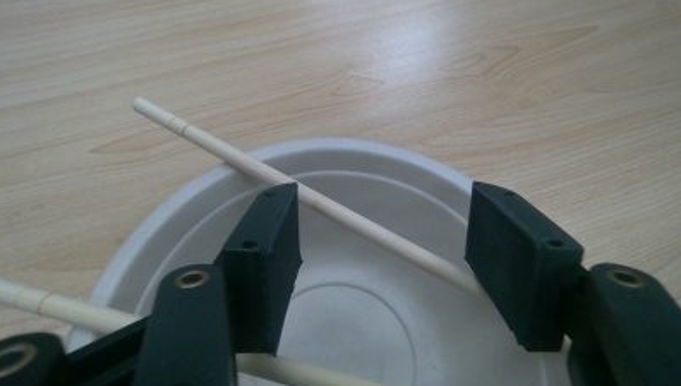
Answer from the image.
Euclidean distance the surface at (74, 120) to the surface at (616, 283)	9.3 inches
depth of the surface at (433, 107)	8.3 inches
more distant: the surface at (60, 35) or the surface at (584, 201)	the surface at (60, 35)
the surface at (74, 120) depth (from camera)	7.7 inches
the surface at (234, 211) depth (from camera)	4.6 inches
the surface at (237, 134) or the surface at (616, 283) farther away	the surface at (237, 134)
